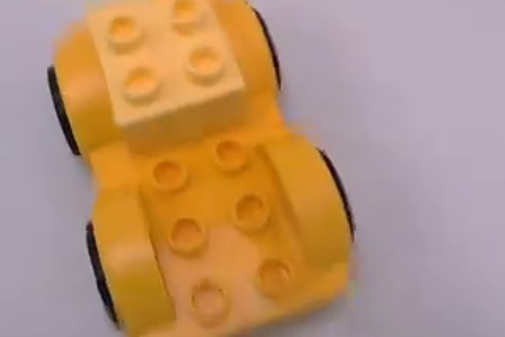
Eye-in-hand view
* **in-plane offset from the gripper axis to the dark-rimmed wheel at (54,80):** Left 4.6 cm, up 0.4 cm
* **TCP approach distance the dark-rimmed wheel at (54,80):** 7.6 cm
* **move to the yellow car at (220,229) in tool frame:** Left 0.2 cm, down 2.1 cm, forward 4.6 cm
